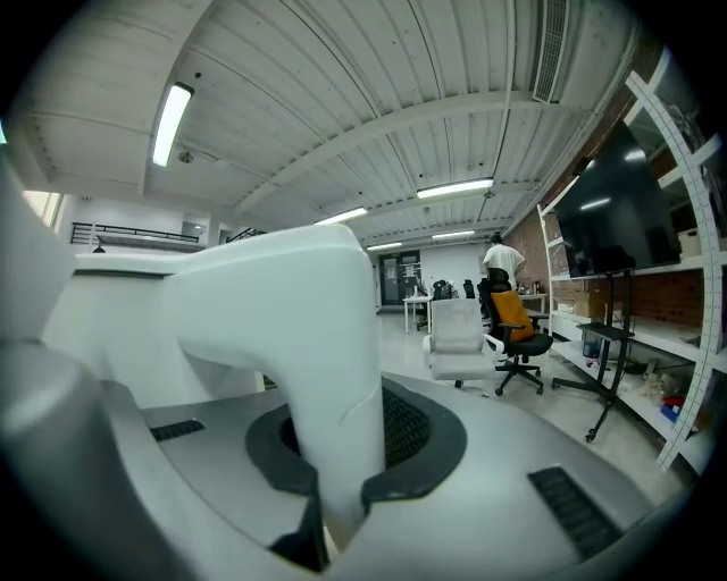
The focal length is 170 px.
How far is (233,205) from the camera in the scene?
299.2 centimetres

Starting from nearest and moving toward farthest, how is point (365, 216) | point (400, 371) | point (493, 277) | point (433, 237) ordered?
point (493, 277) → point (400, 371) → point (365, 216) → point (433, 237)

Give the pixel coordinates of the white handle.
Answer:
(331, 373)

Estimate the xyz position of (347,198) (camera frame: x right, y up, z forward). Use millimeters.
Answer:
(-289, 1867, 3329)

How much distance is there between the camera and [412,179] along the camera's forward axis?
2.72m

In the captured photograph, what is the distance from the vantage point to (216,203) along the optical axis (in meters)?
2.73

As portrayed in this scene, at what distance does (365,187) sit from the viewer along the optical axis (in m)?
2.98

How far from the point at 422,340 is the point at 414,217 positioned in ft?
10.42

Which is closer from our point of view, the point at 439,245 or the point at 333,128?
the point at 333,128

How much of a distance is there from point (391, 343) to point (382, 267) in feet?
9.26

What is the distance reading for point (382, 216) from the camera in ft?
13.72

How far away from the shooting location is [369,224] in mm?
4638

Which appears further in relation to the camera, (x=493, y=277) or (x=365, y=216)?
(x=365, y=216)

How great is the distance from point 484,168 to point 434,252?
281.7 centimetres

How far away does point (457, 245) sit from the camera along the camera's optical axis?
14.872 feet

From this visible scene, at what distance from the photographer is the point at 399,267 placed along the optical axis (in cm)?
504.5

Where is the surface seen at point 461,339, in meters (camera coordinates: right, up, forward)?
(0.878, -0.458, 1.334)

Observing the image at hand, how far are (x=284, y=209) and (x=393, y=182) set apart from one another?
96.16 inches
